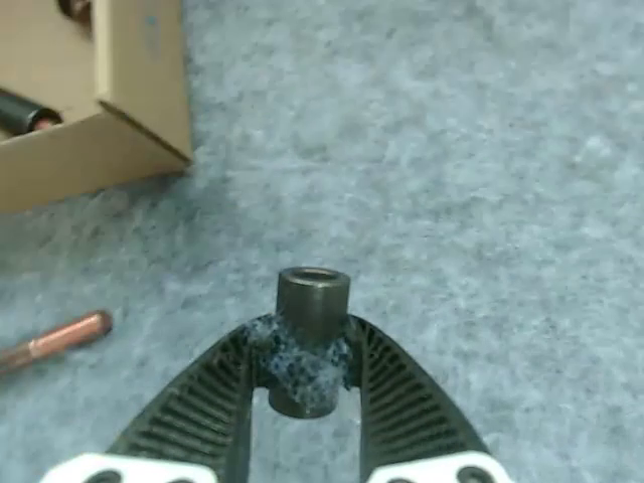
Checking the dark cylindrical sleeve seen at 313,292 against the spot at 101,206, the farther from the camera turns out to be the spot at 101,206.
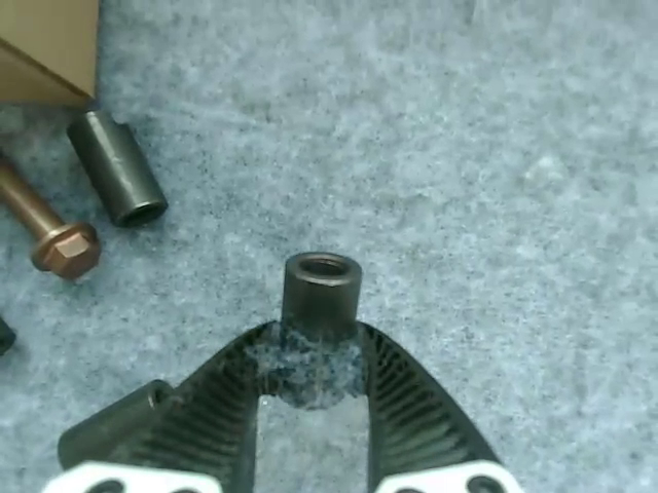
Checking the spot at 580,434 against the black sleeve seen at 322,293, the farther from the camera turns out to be the spot at 580,434.
